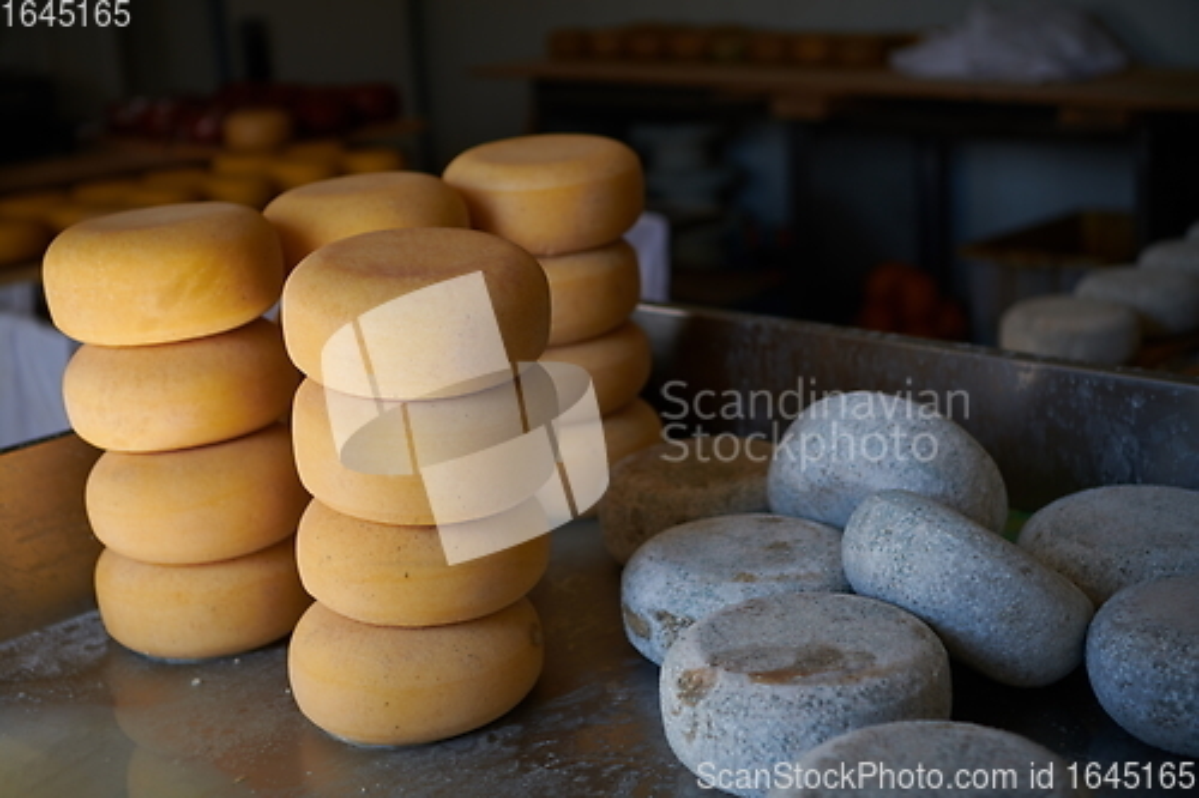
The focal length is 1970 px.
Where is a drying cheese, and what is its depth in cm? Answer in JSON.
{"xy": [416, 312], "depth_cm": 158.8}
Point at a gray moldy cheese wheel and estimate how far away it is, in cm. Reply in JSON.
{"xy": [926, 763], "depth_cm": 144.8}
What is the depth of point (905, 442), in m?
1.867
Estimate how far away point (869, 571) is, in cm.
171.1
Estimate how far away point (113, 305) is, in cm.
177.0
